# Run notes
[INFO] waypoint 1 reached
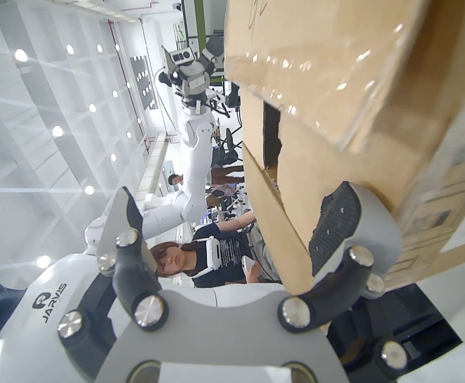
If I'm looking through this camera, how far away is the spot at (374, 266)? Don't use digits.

Eight centimetres

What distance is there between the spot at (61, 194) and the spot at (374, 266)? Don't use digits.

Five hundred seventy-eight centimetres

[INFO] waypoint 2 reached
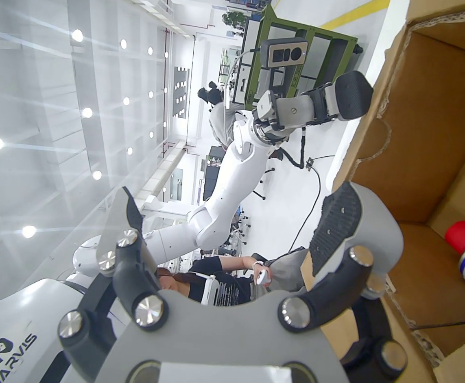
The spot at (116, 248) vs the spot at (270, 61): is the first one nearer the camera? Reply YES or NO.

YES

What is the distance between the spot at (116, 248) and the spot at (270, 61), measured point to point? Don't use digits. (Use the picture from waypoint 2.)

Thirty-one centimetres

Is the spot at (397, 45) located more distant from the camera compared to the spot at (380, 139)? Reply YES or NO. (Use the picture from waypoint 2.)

NO

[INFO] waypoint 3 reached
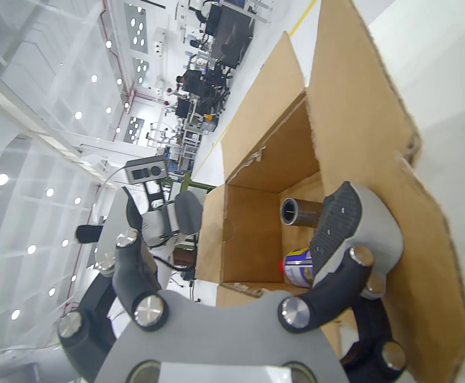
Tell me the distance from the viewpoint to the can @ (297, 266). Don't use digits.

Thirty-two centimetres

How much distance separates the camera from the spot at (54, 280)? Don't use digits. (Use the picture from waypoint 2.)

Thirty-six centimetres

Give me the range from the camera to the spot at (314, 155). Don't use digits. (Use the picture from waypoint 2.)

One hundred ninety-one centimetres

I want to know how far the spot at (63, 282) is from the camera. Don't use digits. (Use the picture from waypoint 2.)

Thirty-seven centimetres

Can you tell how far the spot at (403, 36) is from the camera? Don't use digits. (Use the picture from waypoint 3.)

Twenty-seven centimetres

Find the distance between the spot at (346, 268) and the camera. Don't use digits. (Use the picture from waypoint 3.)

Seven centimetres

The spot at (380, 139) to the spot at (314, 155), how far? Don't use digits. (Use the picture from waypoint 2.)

One hundred eighty-three centimetres

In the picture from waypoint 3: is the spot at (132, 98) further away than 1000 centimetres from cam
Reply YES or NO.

NO

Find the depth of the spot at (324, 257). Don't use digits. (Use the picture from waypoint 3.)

Eight centimetres

